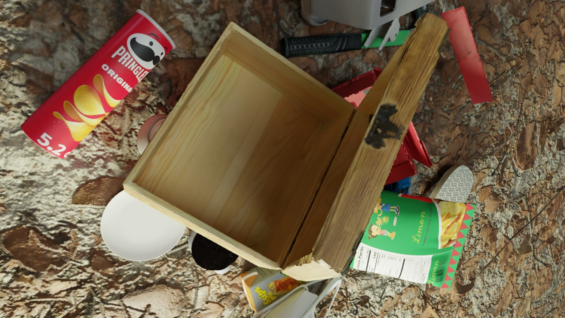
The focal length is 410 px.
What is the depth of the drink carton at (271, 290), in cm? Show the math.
Opposite edges: (254, 311), (303, 281)
Real span parallel to the image plane ≈ 11.2 cm
Span in pixels = √((303 - 254)² + (311 - 281)²) = 57 px
Depth = focal length × real span / span in pixels = 410 × 11.2 / 57 = 80.6 cm
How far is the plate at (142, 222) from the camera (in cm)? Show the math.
Opposite edges: (104, 208), (173, 247)
Real span parallel to the image plane ≈ 13.0 cm
Span in pixels = √((173 - 104)² + (247 - 208)²) = 79 px
Depth = focal length × real span / span in pixels = 410 × 13.0 / 79 = 67.5 cm
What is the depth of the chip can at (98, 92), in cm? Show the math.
Opposite edges: (38, 146), (159, 25)
Real span parallel to the image plane ≈ 23.6 cm
Span in pixels = √((159 - 38)² + (146 - 25)²) = 171 px
Depth = focal length × real span / span in pixels = 410 × 23.6 / 171 = 56.6 cm
